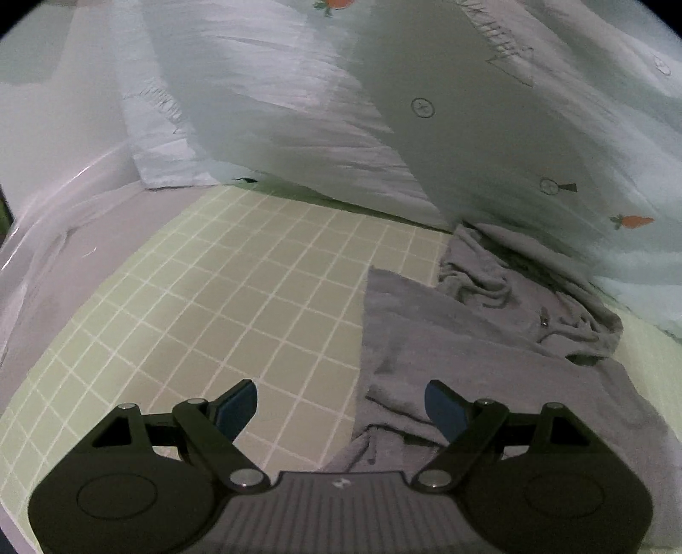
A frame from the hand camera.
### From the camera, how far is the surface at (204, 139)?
Approximately 41.8 centimetres

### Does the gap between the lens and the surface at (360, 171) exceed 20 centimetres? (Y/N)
Y

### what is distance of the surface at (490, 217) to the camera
Approximately 39.9 centimetres

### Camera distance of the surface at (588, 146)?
Approximately 24.9 centimetres

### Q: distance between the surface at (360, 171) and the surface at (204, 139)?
Approximately 25.7 centimetres

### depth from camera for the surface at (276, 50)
Approximately 29.8 centimetres

